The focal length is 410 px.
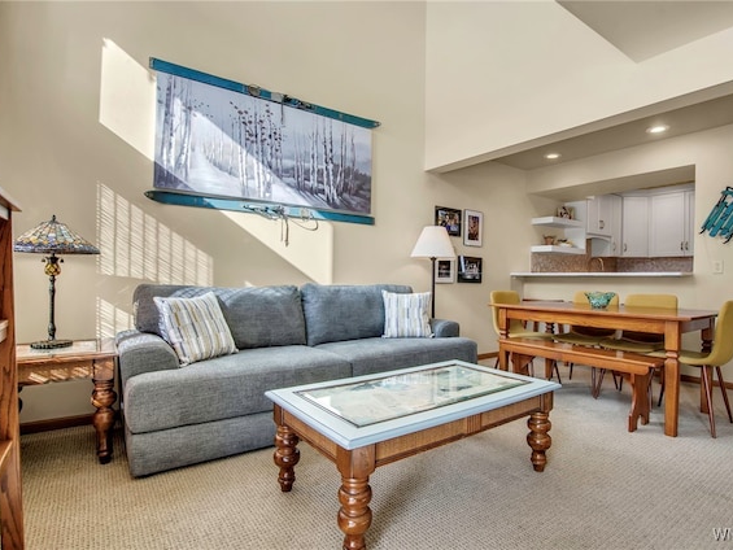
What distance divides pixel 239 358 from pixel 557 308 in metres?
2.30

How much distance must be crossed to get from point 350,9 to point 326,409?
12.2ft

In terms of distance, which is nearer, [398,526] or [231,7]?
[398,526]

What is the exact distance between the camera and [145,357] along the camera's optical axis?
2083 mm

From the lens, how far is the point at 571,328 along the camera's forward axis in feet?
13.4

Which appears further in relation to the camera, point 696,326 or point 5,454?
point 696,326

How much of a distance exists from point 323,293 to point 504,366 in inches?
63.1

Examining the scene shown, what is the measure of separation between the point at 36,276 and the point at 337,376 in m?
1.93

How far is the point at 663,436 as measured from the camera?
8.07ft

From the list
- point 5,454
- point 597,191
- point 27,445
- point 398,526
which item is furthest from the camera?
point 597,191

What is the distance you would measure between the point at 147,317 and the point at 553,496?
7.90 ft

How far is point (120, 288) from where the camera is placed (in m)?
2.78

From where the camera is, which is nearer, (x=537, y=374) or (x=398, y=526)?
(x=398, y=526)

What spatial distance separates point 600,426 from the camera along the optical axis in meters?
2.64

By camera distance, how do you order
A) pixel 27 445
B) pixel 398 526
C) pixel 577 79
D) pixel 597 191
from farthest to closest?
pixel 597 191 → pixel 577 79 → pixel 27 445 → pixel 398 526

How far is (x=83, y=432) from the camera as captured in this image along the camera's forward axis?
2.55 meters

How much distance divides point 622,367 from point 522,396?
124 centimetres

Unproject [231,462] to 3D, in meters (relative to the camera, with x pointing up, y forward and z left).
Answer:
(-0.97, 2.14, 0.69)

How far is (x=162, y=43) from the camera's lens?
2.92 metres

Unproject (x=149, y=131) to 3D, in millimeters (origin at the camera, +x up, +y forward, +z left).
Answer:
(992, 2878, 1495)

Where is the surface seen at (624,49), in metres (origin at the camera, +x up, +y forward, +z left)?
(1.40, 2.52, -1.61)

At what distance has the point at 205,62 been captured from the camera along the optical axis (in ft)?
10.1

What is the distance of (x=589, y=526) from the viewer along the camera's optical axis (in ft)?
5.14
